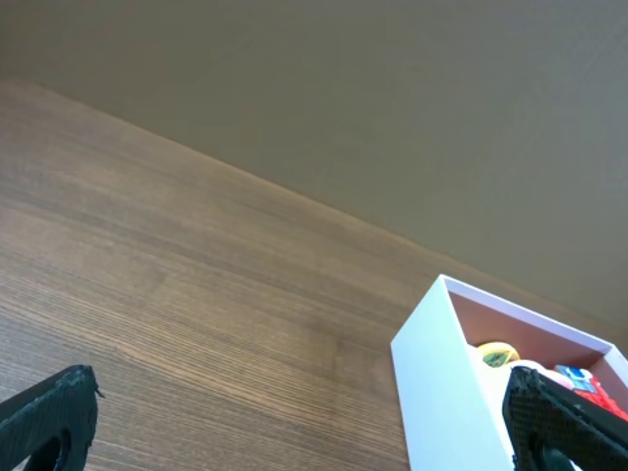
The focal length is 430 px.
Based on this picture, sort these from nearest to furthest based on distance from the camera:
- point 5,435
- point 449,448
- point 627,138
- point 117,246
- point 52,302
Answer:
point 5,435 < point 449,448 < point 52,302 < point 117,246 < point 627,138

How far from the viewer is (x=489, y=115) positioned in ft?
1.825

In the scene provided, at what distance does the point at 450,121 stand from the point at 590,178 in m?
0.216

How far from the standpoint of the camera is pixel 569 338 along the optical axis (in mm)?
396

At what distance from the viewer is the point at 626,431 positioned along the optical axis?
0.215 feet

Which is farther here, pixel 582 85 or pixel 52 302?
pixel 582 85

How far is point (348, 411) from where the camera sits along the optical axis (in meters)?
0.323

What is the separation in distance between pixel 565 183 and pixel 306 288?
1.349 feet

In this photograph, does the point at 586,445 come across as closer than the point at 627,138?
Yes

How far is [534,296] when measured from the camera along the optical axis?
677mm

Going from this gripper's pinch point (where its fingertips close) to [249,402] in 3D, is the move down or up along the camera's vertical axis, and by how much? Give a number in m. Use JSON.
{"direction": "down", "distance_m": 0.082}

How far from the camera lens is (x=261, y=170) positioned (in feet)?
2.004

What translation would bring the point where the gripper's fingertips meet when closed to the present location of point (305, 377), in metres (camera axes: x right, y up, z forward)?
(-0.004, -0.078, 0.239)

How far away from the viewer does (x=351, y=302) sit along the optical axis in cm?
44.7

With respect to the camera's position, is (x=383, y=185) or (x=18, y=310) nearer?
(x=18, y=310)

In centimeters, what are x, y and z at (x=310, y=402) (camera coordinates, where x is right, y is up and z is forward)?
(-0.3, -12.4, 31.5)

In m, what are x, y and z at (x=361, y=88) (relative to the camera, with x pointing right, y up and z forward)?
(0.061, 0.189, 0.548)

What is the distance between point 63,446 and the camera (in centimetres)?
8.2

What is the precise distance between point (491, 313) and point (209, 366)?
0.251 meters

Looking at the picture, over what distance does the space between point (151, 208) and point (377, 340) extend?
10.44 inches

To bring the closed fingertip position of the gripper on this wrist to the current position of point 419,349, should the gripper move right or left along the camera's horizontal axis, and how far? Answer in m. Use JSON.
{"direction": "right", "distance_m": 0.090}

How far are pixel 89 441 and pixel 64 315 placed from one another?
0.230 metres

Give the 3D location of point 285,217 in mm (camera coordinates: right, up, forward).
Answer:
(-37, 23, 545)

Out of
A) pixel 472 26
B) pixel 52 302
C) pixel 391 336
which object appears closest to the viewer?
pixel 52 302

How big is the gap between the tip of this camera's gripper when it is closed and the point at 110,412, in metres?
0.203

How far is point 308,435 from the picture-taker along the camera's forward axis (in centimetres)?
29.0

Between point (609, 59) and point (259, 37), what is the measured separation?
0.425m
